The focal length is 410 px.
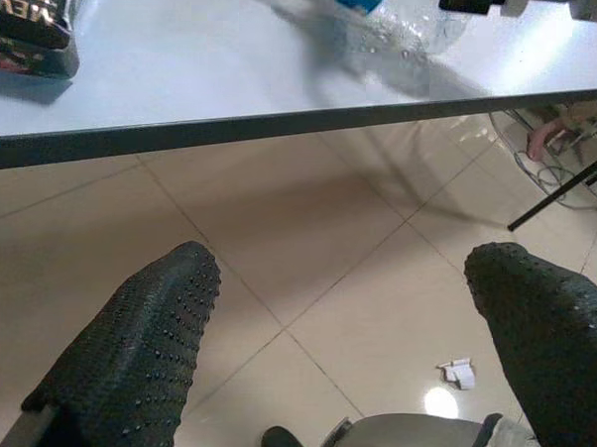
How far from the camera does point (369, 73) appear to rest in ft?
0.761

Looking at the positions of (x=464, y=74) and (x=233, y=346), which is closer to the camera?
(x=464, y=74)

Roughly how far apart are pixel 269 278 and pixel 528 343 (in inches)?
33.88

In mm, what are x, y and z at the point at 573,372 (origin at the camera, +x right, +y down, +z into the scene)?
(44, 24, 63)

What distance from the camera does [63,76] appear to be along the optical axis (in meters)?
0.149

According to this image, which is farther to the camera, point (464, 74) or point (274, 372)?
point (274, 372)

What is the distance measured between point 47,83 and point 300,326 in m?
0.796

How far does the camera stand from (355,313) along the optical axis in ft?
3.148

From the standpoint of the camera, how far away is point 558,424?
0.215ft

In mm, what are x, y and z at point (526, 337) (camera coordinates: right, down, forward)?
(44, 22, 76)

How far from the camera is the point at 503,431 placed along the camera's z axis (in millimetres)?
338

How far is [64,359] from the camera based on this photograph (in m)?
0.062

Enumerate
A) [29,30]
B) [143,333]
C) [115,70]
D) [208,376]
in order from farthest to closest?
[208,376] → [115,70] → [29,30] → [143,333]

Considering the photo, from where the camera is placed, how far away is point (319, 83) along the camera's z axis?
0.211 metres

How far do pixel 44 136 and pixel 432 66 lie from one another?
225mm

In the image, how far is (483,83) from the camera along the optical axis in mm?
278

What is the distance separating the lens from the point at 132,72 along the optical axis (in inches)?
6.61

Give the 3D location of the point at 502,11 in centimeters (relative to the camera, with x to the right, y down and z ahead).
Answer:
(11.4, -11.9, 22.3)

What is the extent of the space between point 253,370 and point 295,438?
15.1cm

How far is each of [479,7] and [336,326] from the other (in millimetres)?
790

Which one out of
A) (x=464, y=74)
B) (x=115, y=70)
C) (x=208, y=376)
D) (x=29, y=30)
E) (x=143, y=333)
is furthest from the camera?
(x=208, y=376)

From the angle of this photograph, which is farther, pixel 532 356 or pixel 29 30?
pixel 29 30

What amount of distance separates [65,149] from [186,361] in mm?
108
